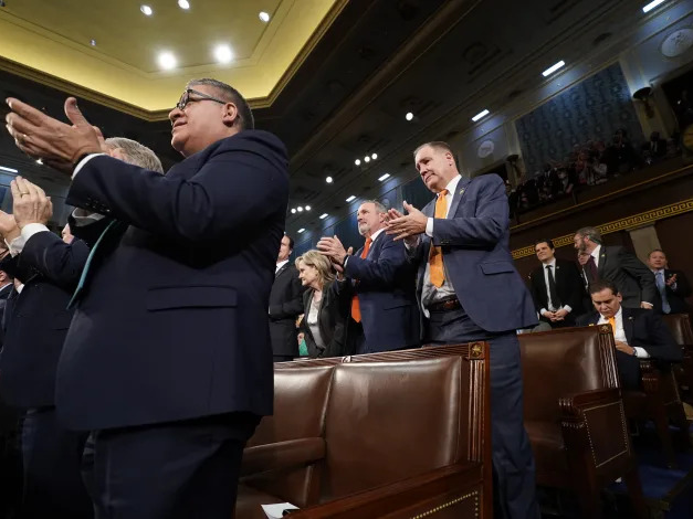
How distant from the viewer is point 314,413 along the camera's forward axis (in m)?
1.29

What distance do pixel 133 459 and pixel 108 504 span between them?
0.24ft

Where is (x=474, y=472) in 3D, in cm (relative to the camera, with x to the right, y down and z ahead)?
(28, 46, 85)

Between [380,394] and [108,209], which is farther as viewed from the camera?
[380,394]

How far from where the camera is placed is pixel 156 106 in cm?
769

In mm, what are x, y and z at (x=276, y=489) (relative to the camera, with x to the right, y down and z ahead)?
(-213, 710, 1220)

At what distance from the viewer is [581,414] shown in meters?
1.56

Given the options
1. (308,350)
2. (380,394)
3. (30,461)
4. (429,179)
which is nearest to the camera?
(380,394)

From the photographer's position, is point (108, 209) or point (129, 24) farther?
point (129, 24)

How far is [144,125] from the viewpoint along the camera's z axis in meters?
7.79

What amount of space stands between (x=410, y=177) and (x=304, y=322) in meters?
7.68

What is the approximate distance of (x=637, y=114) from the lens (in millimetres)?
6324

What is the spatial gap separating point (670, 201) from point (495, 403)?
6.17 m

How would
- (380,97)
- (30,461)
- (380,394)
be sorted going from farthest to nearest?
(380,97) → (30,461) → (380,394)

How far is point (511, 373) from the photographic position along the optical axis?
1.42m

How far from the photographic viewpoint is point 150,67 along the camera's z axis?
7.31 metres

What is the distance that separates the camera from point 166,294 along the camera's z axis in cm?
71

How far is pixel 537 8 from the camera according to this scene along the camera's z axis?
6.19 metres

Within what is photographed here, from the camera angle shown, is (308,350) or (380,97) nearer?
(308,350)

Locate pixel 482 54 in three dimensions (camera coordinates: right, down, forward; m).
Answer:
(2.46, -3.70, 7.09)

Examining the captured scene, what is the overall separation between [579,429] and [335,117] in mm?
7845

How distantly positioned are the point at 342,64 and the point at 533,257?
16.1ft

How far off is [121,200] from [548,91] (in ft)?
28.2
